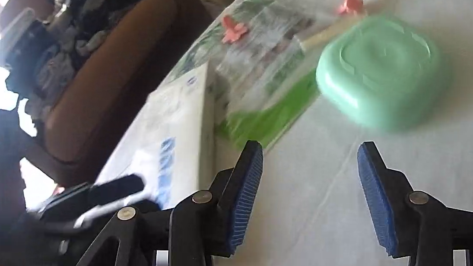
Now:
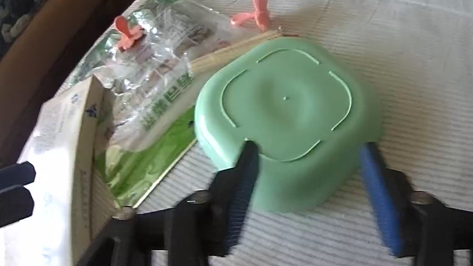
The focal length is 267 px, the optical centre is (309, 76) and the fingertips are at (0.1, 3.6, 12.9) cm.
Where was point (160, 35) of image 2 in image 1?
[265, 28]
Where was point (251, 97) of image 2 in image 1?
[362, 54]
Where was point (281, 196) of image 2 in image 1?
[391, 116]
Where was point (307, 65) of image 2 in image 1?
[395, 32]
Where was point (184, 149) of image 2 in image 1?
[306, 103]
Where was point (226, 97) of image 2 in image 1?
[344, 56]
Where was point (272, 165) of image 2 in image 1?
[384, 93]
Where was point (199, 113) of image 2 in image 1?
[323, 70]
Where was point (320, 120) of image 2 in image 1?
[411, 63]
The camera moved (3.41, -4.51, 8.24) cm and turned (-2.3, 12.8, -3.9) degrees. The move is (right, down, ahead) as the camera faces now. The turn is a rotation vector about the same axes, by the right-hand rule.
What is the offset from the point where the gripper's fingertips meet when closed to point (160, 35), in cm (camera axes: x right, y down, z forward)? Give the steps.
Same point in image 1: (265, 28)
Lens distortion: too large to triangulate
Depth ~ 28.4 cm
Right of the camera ~ -18.0 cm
Down from the camera ~ -4.9 cm
Offset = (right, down, depth) - fingertips = (-18.0, -4.9, 28.4) - (0.1, 3.6, 12.9) = (-18.1, -8.5, 15.5) cm
Between the fingers? no
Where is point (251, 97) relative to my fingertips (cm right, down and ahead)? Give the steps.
Same point in image 1: (362, 54)
Lens distortion: small
With the camera's turn undone = (362, 54) rotated by (2.3, -12.8, 3.9) degrees = (304, 45)
Parallax in x = 304 - 251 = 53 px
Pixels from centre = 304 - 309 = -5 px
Depth = (focal length * move right - pixels from centre * move ahead) / parallax = (267 * 3.41 - (-5) * 8.24) / 53 = (910.47 - (-41.2)) / 53 = 951.67 / 53 = 18.0 cm
Right of the camera = (x - centre x) * depth / focal length = (251 - 309) * 18.0 / 267 = -3.9 cm
Down from the camera = (y - centre y) * depth / focal length = (97 - 76) * 18.0 / 267 = 1.4 cm
Offset = (right, down, depth) - fingertips = (-3.9, 1.4, 18.0) - (0.1, 3.6, 12.9) = (-4.0, -2.2, 5.1) cm
Between the fingers? no
